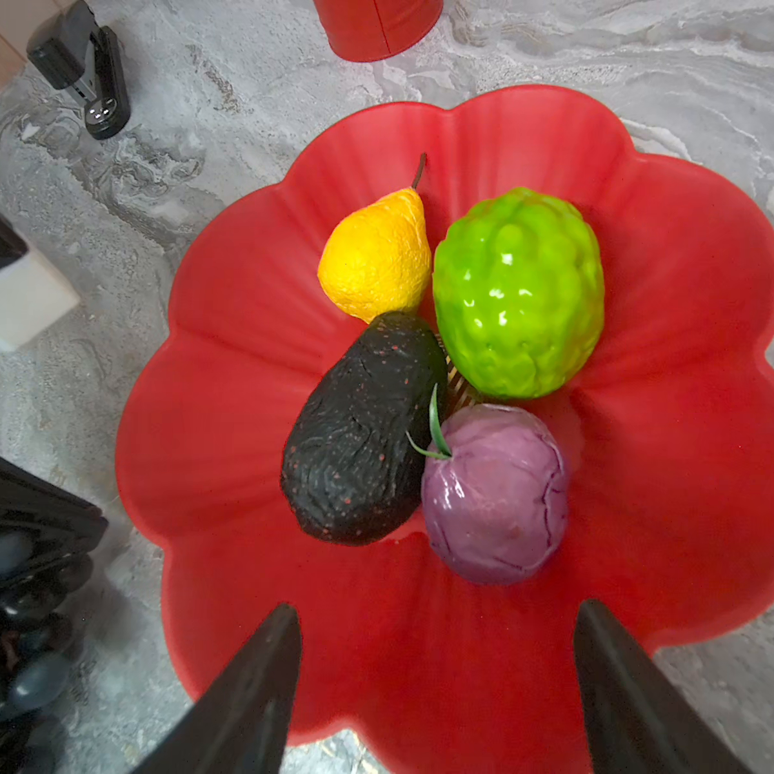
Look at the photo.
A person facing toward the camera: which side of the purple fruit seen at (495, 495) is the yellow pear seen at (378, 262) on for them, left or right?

Right

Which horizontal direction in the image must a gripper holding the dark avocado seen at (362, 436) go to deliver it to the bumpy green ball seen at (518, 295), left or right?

Right

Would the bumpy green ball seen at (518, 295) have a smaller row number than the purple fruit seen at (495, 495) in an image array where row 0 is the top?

Yes

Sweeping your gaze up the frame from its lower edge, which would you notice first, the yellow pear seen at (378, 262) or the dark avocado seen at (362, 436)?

The dark avocado

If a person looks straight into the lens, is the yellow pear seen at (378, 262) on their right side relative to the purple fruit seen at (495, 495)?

Yes

